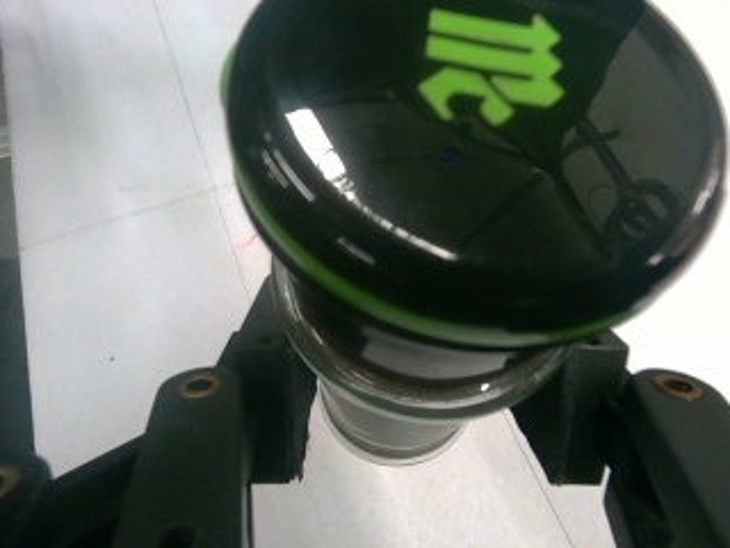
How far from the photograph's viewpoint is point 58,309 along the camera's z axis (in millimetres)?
247

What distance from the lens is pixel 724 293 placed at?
253 millimetres

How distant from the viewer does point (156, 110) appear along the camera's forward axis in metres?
0.31

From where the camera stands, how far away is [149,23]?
344 millimetres

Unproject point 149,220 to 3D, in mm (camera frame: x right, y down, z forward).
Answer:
(-118, -29, 271)

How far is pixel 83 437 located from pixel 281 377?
0.626ft

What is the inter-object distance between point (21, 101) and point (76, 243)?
12.0 cm

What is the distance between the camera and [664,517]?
61mm

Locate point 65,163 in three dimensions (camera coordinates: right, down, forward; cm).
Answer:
(-17.6, -6.5, 28.8)

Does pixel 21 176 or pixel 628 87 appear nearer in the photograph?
pixel 628 87

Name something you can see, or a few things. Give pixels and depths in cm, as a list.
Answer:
- jar (416, 400): 7.1 cm
- wide black lid (484, 172): 5.1 cm

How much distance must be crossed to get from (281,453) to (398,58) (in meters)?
0.06

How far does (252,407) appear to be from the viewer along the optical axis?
7.6cm

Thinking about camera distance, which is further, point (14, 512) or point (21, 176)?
point (21, 176)

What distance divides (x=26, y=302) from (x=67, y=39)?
197 millimetres

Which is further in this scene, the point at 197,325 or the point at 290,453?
the point at 197,325

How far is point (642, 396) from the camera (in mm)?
67

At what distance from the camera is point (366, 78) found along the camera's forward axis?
0.178 feet
